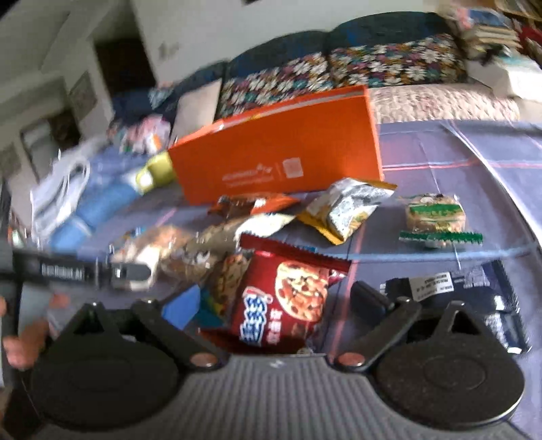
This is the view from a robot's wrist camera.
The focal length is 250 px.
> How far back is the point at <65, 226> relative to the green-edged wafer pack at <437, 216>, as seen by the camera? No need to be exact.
About 55cm
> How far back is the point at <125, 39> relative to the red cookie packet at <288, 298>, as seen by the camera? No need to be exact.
About 224cm
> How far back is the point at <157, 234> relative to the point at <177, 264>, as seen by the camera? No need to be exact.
About 5cm
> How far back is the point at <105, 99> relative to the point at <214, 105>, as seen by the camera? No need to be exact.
About 98cm
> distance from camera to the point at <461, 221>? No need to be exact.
About 16cm
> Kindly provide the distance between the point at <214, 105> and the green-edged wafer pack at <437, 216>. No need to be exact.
About 167cm
